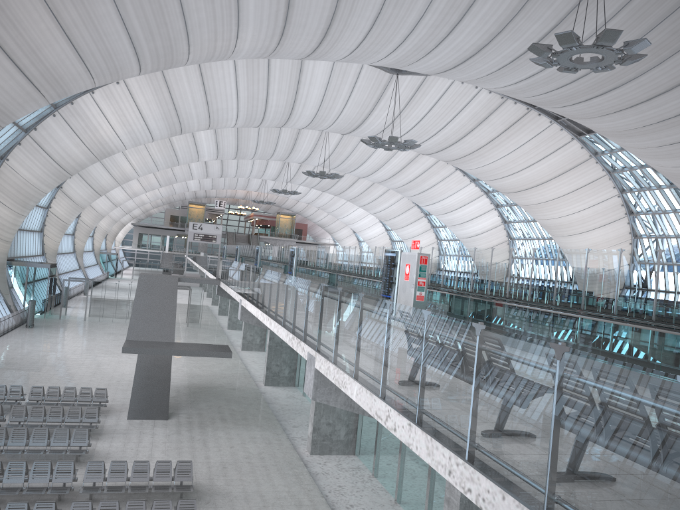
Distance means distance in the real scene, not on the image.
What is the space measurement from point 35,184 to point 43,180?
564 millimetres

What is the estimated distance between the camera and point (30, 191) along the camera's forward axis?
129 ft

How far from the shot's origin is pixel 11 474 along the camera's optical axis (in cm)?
1399

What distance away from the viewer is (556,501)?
3464 millimetres

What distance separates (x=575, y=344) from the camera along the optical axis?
10444 millimetres

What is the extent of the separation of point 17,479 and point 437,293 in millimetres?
11315

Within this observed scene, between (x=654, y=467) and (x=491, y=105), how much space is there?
42.1 metres

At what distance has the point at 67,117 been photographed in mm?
36403

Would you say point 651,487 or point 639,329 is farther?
point 639,329

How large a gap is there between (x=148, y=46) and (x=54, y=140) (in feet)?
55.9

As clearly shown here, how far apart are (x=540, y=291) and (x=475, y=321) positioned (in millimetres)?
1760

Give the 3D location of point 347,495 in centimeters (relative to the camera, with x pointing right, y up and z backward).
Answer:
(21, -673, -1646)

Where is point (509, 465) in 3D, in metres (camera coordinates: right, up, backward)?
(1.14, -1.41, -3.95)

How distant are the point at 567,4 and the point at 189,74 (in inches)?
893

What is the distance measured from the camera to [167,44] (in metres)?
24.1

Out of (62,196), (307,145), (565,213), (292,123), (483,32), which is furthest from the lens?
(307,145)

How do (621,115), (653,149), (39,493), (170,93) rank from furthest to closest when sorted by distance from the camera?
(170,93), (653,149), (621,115), (39,493)

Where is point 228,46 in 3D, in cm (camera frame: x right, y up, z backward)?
(-495, 924, -2606)

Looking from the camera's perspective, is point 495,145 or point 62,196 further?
point 62,196

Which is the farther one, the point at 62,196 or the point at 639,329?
the point at 62,196

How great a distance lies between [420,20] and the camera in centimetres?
2558

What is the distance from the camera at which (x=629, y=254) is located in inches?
451

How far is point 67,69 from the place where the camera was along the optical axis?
2300 centimetres
